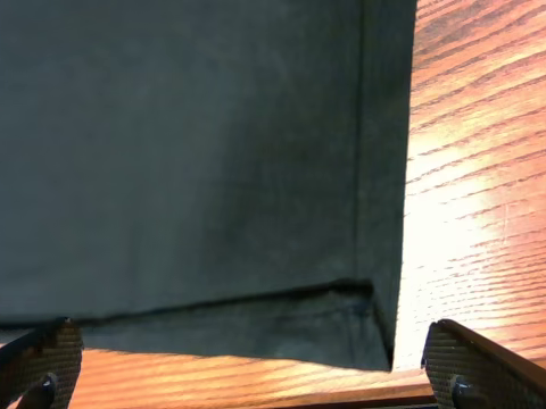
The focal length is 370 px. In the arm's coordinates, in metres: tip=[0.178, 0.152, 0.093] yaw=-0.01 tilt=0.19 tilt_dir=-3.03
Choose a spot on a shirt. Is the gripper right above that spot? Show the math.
Shirt: pixel (142, 148)
Where the gripper would land: (291, 186)
Offset right in the picture ≈ -0.078 m
Offset up in the picture ≈ 0.014 m
Picture right, in the arm's axes = (cos(yaw), sin(yaw)) = (cos(-0.01), sin(-0.01)) = (1.000, -0.010)
Picture up, in the arm's axes = (-sin(yaw), cos(yaw)) = (0.010, 1.000)
Move = offset right · picture right + offset up · picture up = -0.078 · (1.000, -0.010) + 0.014 · (0.010, 1.000) = (-0.078, 0.015) m
New position = tip + move = (0.178, 0.152) + (-0.078, 0.015) = (0.100, 0.167) m
Length of the move = √((-0.078)² + 0.015²) = 0.079 m
Lined up (within 0.02 m)? 0.079 ≥ 0.02, so no
